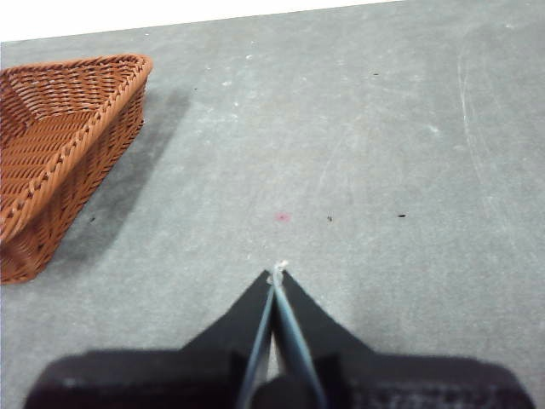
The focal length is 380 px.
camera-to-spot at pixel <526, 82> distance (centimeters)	40.1
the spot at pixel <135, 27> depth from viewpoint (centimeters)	70.5
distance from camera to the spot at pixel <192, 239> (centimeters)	29.1
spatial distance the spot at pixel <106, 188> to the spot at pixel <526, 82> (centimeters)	43.2
